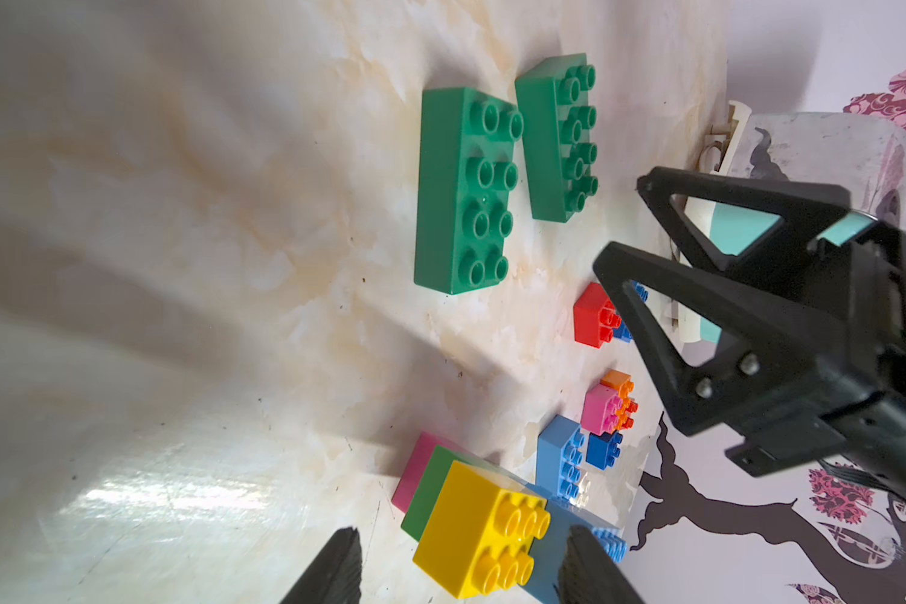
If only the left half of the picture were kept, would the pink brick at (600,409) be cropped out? yes
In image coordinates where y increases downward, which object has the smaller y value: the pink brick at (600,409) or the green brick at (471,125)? the green brick
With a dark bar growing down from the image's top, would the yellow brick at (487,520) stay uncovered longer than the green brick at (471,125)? yes
